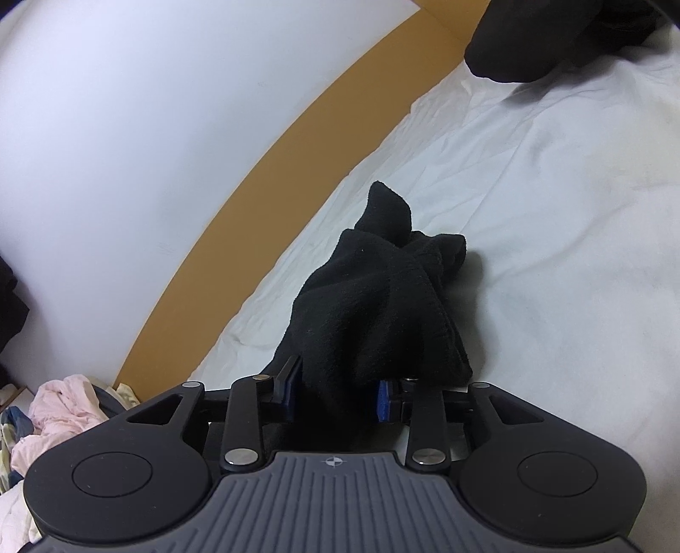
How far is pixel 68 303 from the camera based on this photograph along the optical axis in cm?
61.1

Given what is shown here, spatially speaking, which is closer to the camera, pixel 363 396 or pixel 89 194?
pixel 363 396

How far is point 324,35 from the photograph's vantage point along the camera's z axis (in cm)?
63.6

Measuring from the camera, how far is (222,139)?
64.5 cm

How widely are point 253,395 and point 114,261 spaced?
774 mm

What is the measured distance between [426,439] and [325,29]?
3.167ft

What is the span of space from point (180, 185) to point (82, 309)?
1.359 ft

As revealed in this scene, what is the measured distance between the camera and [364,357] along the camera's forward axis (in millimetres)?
111

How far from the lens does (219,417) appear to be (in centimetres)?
9.1

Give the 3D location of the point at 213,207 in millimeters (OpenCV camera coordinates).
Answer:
(-304, -230, 675)

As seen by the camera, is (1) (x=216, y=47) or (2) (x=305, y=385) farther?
(1) (x=216, y=47)

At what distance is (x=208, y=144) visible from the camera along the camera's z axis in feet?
2.095

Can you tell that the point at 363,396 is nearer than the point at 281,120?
Yes

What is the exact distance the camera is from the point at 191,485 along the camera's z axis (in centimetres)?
4.8

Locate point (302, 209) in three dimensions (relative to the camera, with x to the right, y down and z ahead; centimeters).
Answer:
(-9.5, -21.7, 69.5)

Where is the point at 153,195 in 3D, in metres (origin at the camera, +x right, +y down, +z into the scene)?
(-0.452, -0.263, 0.628)

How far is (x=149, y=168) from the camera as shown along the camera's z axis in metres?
0.610

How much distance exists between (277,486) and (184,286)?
2.338ft

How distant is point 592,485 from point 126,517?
9.1 cm

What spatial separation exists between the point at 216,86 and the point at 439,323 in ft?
2.679

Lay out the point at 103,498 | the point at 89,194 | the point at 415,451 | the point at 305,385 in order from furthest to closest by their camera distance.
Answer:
the point at 89,194 > the point at 305,385 > the point at 415,451 > the point at 103,498

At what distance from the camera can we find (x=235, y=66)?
0.604m

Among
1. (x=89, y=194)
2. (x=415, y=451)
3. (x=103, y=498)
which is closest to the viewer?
(x=103, y=498)
